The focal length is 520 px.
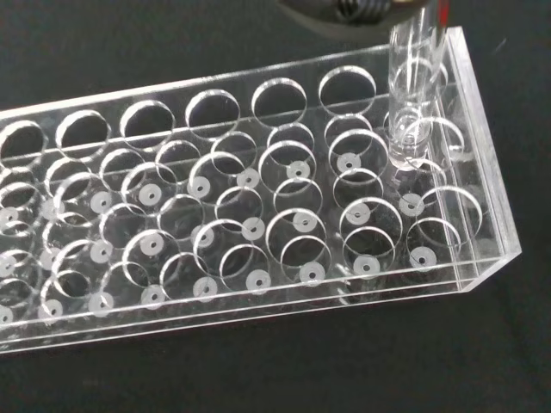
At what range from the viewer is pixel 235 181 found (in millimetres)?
251

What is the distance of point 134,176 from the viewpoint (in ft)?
0.85

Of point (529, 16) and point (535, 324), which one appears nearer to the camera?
point (535, 324)

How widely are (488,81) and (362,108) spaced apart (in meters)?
0.06

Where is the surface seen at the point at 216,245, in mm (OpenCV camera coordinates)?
(-28, 18, 243)

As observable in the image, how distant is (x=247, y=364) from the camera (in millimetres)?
225

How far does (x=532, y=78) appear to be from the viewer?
0.822 ft

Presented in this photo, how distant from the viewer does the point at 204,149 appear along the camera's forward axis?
0.26 meters

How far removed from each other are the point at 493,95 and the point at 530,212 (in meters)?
0.06

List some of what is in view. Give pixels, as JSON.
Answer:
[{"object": "test tube", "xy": [412, 95]}]

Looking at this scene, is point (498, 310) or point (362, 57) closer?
point (498, 310)

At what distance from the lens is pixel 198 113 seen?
0.27 metres

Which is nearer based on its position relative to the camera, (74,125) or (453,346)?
(453,346)

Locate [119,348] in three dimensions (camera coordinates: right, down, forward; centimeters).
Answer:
(-7.0, 6.3, 23.4)

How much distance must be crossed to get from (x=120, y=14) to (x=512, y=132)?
0.701ft

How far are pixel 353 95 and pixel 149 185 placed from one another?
0.357 feet

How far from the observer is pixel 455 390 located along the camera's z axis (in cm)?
21.2

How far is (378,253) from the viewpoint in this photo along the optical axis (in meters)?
0.23
